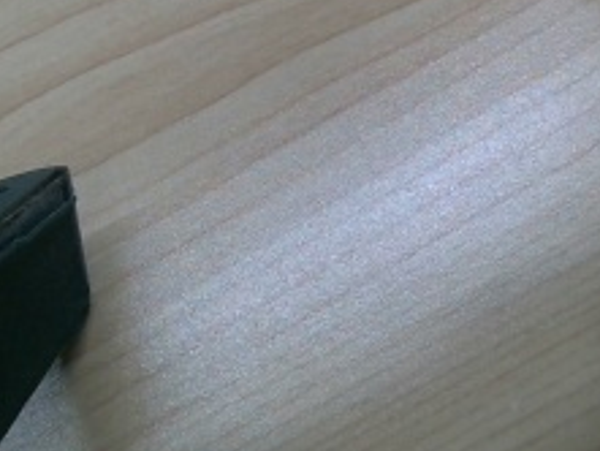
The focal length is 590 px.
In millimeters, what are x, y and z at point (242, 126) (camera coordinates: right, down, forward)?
(-11, -19, 111)

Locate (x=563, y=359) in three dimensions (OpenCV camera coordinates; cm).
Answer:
(4.3, 2.2, 9.5)

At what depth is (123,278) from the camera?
10.3 centimetres

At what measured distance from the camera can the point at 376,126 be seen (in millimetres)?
110

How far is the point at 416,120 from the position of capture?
0.110m

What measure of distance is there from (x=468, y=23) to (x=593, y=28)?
0.085ft

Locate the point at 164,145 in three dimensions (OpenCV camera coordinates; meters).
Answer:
(-0.025, -0.015, 0.110)

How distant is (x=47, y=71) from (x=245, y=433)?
0.078 m

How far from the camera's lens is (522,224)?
0.103m

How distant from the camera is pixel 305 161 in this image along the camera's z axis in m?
0.108

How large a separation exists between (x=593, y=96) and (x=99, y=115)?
0.312ft

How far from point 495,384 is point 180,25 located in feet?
0.295

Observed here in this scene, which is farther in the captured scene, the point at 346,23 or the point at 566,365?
the point at 346,23

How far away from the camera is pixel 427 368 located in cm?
9.6

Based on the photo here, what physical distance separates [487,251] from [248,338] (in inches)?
1.71

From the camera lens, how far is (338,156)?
108 millimetres

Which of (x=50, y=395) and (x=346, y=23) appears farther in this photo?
(x=346, y=23)

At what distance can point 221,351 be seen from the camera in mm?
98

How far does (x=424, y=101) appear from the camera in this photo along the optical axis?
0.111m
